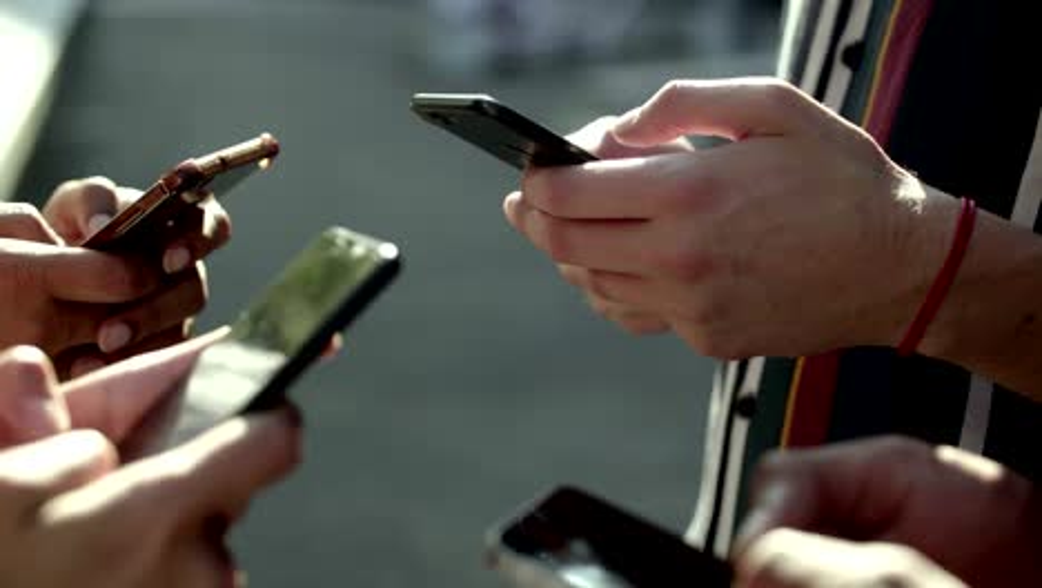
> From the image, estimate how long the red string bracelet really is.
6.4 centimeters
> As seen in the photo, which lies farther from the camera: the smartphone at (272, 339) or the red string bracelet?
the red string bracelet
